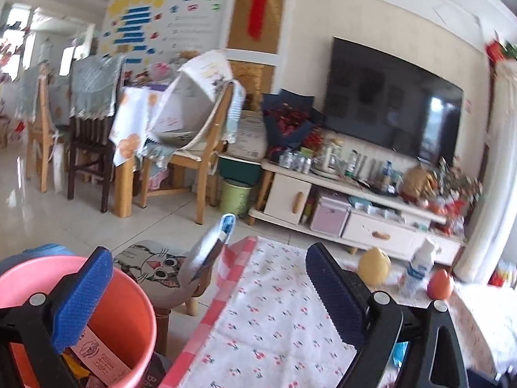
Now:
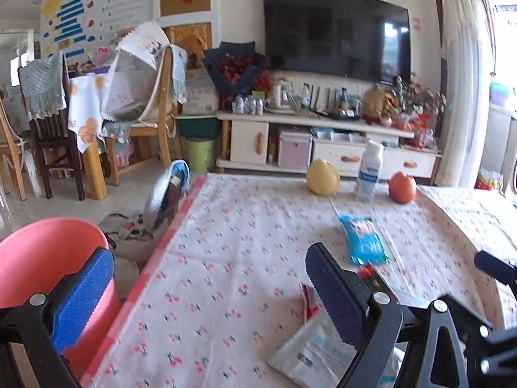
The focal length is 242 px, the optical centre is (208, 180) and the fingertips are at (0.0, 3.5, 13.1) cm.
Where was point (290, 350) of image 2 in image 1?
out of view
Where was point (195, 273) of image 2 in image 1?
[244, 361]
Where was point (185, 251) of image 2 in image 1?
[235, 333]
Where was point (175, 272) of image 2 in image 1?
[223, 357]
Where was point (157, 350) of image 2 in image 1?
out of view
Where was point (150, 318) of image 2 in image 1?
out of view
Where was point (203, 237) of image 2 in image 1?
[254, 319]
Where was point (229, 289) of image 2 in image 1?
[280, 384]
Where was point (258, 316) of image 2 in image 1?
out of view
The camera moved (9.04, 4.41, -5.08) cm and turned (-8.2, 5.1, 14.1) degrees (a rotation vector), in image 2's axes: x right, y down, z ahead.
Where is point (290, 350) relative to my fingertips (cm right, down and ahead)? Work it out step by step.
Same point in image 1: out of view, so can't triangulate
Depth: about 19.0 cm
Right of the camera: about 8.3 cm
Down from the camera: about 17.3 cm
Offset = (right, down, depth) - fingertips = (8.3, 17.3, 19.0) - (0.0, 3.5, 13.1) = (8.3, 13.8, 5.9) cm
Would closing now pinch that exact spot? no
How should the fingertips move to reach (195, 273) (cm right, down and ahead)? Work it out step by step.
Same point in image 1: (244, 361)
Lens distortion: too large to triangulate
Depth: about 31.8 cm
Right of the camera: about -1.9 cm
Down from the camera: about 12.9 cm
Offset = (right, down, depth) - fingertips = (-1.9, 12.9, 31.8) - (0.0, 3.5, 13.1) = (-1.9, 9.4, 18.7) cm
Would closing now pinch that exact spot? no
